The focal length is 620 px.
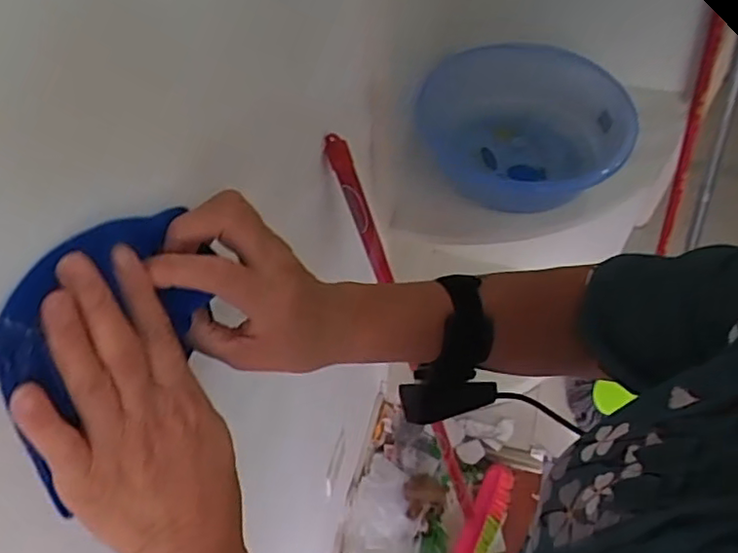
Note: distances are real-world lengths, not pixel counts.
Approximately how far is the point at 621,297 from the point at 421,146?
63.0 cm

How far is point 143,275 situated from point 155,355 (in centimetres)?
4.2

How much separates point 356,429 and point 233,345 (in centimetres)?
108.5

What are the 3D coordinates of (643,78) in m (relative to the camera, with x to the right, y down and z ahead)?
(0.464, -0.335, 1.049)

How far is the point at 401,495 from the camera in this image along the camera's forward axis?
1417 millimetres

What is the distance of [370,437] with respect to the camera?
1.438 m

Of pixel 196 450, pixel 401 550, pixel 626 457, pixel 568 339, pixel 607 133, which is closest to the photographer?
pixel 626 457

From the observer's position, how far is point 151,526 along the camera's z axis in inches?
12.29

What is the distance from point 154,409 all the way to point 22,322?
3.61 inches

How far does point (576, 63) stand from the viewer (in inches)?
40.40

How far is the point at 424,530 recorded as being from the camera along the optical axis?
4.473ft

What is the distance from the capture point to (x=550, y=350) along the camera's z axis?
456 millimetres

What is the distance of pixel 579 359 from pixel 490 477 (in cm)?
99.9

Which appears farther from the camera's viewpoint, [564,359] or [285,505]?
[285,505]

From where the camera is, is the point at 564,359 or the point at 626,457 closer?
the point at 626,457

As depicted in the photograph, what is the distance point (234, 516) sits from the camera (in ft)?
1.093

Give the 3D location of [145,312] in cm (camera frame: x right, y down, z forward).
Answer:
(-11.3, 1.8, 31.5)

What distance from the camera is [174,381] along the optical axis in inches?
12.94

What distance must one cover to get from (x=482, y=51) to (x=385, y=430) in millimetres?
888

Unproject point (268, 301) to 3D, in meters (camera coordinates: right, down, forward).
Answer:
(-0.056, 0.014, 0.346)

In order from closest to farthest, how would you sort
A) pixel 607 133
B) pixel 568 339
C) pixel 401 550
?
pixel 568 339 < pixel 607 133 < pixel 401 550

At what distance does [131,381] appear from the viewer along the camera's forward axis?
0.305 meters

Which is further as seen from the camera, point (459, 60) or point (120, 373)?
point (459, 60)
